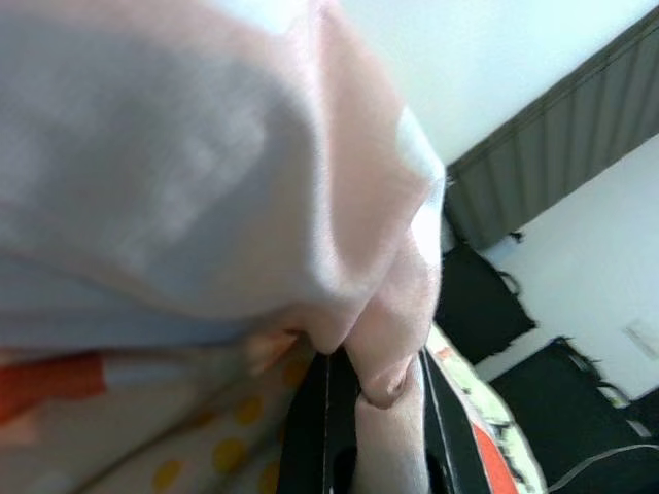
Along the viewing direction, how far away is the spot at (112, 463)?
7.9 cm.
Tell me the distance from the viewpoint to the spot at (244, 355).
Looks like 9.1 cm.
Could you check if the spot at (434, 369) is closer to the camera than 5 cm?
no
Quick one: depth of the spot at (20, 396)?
Roughly 7.7 cm.
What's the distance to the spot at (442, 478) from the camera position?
It's 6.8 cm away.
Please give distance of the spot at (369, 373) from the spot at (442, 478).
Somewhere around 2.0 cm.
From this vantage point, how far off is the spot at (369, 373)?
It's about 7.5 cm away.
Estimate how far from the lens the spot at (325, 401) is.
Approximately 7.5 cm.
